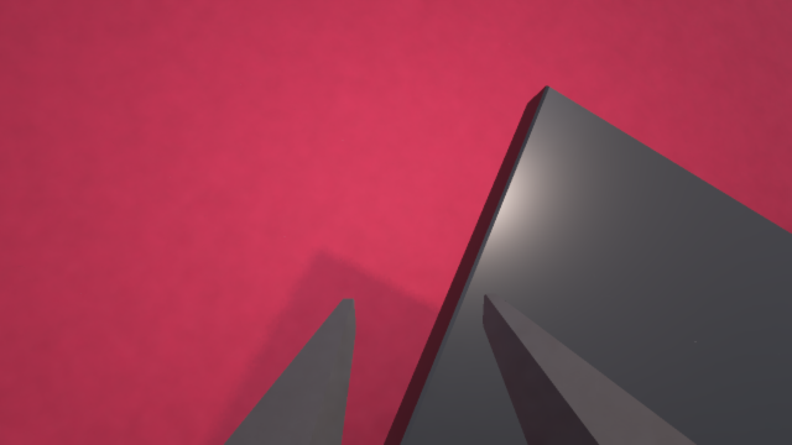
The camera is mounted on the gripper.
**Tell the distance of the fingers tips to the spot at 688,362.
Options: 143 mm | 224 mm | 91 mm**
224 mm

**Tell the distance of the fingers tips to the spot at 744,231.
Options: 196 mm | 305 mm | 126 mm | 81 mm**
305 mm

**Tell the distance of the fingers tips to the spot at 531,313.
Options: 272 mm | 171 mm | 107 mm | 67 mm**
107 mm

